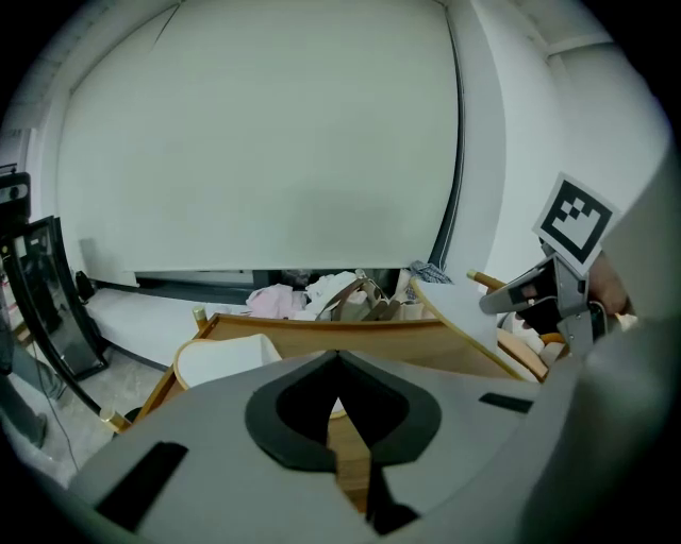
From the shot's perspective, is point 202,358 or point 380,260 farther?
point 380,260

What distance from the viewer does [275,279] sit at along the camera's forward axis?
2.486ft

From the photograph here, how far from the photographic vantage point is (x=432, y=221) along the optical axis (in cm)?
70.8

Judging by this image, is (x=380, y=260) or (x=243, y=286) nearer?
(x=380, y=260)

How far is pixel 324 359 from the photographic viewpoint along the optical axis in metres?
0.09

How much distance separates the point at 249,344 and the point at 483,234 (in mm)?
833

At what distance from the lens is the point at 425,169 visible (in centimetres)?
58.4

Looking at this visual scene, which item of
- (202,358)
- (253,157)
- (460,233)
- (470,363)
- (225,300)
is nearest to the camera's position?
(202,358)

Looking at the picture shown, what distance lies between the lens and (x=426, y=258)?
81.1cm

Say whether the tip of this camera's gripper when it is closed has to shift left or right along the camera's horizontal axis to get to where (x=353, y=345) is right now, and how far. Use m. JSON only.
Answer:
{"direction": "right", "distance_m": 0.024}

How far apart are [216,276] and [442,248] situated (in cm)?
131.7

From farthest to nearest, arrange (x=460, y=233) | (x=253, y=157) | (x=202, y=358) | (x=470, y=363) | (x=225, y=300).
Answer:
(x=225, y=300) > (x=460, y=233) > (x=253, y=157) > (x=470, y=363) > (x=202, y=358)

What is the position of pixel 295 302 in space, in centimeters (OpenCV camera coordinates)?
(-18.3, 12.6, 69.5)

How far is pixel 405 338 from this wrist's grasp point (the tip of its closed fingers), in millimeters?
253

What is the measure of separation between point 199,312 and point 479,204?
983 mm

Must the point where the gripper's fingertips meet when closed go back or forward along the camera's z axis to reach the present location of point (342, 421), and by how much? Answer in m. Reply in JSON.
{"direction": "forward", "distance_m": 0.045}

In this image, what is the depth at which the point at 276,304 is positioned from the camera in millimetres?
637

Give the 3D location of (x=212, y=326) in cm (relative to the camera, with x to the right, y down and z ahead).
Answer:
(-24.5, 10.4, 26.2)

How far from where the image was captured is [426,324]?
34.1 cm

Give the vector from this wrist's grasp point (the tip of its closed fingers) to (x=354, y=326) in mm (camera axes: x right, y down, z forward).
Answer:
(30, 55, 209)

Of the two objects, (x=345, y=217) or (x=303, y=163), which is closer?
(x=303, y=163)

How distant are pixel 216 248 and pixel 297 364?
2.323 ft

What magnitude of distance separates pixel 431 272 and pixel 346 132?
2.210 ft

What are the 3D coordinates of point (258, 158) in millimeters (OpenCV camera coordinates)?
(-286, -423, 476)

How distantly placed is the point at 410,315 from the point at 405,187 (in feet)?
1.74

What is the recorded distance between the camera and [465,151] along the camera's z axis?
0.53m

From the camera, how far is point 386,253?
0.74 metres
